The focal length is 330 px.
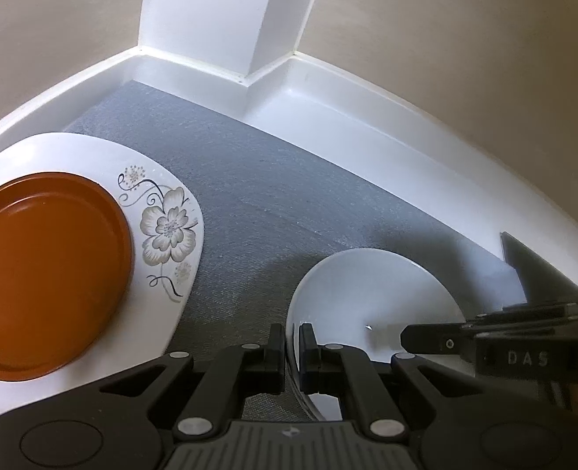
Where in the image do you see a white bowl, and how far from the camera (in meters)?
[373, 293], 0.190 meters

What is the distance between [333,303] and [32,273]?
18.5cm

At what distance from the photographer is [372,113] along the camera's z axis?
0.41m

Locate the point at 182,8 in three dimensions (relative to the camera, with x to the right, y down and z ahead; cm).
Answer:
(-10.7, -23.1, 26.4)

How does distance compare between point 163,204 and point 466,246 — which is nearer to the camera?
point 163,204

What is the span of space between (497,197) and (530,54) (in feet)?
0.72

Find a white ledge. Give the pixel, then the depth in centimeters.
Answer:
(347, 103), 41.6 centimeters

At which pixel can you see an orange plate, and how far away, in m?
[39,275], 0.158 m

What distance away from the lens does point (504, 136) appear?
0.37 m

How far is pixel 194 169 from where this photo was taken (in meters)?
0.27

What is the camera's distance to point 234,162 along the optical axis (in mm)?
282

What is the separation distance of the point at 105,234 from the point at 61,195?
0.05m

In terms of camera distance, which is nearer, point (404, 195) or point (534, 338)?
point (534, 338)

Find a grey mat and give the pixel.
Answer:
(237, 187)

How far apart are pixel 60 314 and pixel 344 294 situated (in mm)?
164

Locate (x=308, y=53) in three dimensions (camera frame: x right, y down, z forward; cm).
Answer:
(2.6, -24.5, 39.7)

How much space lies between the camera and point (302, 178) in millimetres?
294

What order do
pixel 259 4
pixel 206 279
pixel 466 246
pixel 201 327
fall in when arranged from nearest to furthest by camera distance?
pixel 201 327
pixel 206 279
pixel 259 4
pixel 466 246

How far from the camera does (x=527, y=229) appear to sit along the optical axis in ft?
1.34

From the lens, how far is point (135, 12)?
0.862 feet

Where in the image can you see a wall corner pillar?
(211, 6)

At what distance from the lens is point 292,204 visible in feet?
0.90
